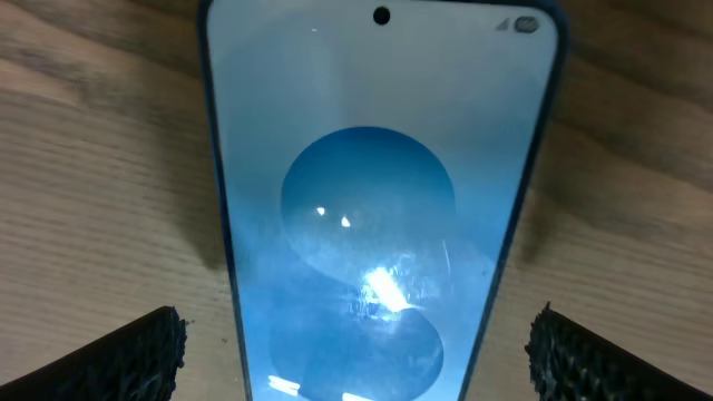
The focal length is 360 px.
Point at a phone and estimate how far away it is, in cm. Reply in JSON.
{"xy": [380, 98], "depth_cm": 8.5}
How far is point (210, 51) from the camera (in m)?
0.082
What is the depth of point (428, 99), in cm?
8.5
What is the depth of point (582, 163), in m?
0.092
